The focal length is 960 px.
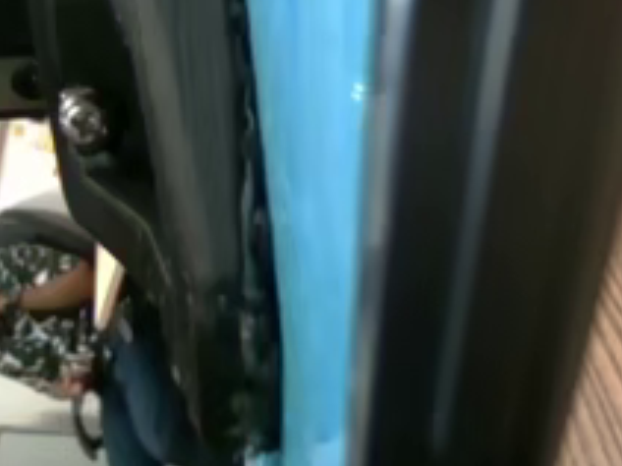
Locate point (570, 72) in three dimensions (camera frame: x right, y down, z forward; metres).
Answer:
(0.011, -0.007, 0.041)

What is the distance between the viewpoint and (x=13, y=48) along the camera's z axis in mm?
132

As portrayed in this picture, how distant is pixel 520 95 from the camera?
4.1 centimetres

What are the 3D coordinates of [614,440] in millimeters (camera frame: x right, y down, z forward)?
(99, 67, 312)

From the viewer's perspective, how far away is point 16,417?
312.6 cm

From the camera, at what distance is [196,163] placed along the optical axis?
0.229ft

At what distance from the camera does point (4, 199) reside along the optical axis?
2670mm

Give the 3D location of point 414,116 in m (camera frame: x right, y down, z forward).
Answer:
(0.005, -0.005, 0.042)

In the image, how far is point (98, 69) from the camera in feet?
0.359

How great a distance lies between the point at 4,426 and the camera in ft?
10.263

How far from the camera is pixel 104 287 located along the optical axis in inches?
90.84

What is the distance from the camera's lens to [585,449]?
1.070 feet
